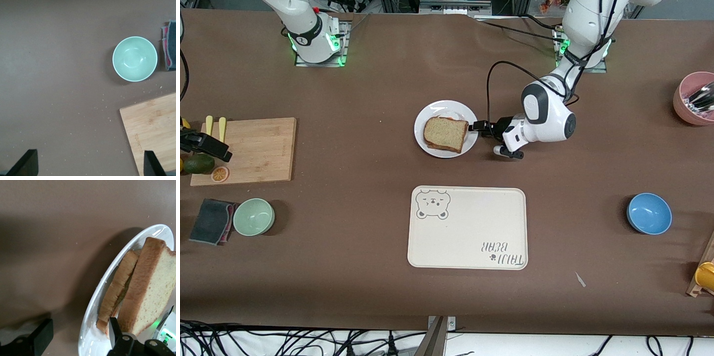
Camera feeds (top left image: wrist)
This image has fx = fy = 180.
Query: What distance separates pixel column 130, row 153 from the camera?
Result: 56.4 cm
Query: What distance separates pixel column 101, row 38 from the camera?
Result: 52.9 cm
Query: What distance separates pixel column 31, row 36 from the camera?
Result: 55.1 cm
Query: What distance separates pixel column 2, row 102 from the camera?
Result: 58.7 cm
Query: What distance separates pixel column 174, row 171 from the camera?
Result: 55.3 cm
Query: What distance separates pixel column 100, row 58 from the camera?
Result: 53.6 cm
